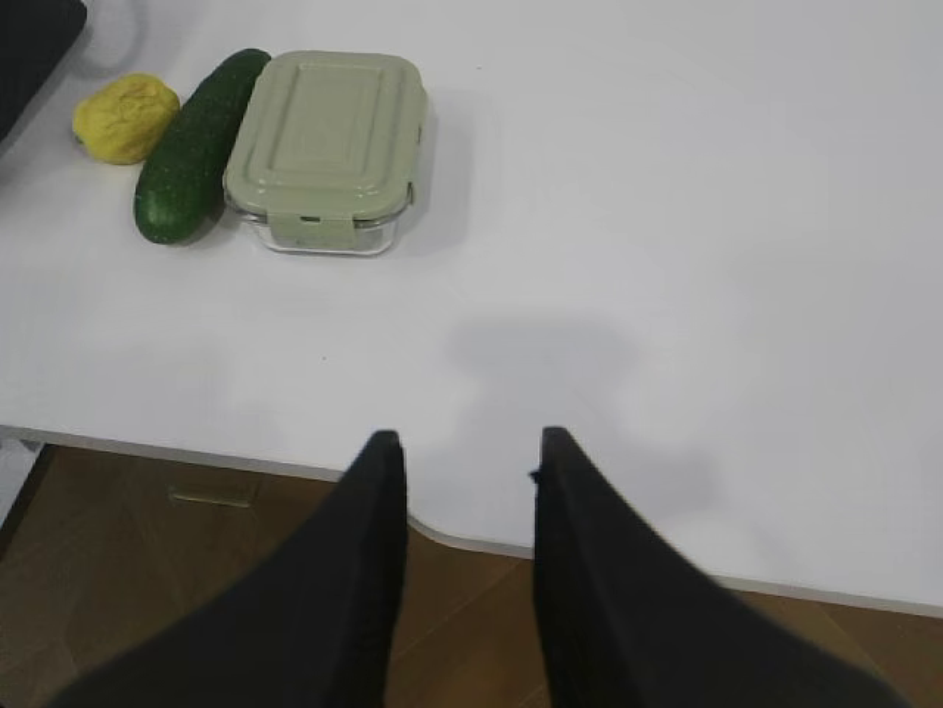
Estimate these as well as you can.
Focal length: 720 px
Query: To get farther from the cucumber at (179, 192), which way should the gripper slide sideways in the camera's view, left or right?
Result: right
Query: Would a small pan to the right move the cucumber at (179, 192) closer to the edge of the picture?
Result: yes
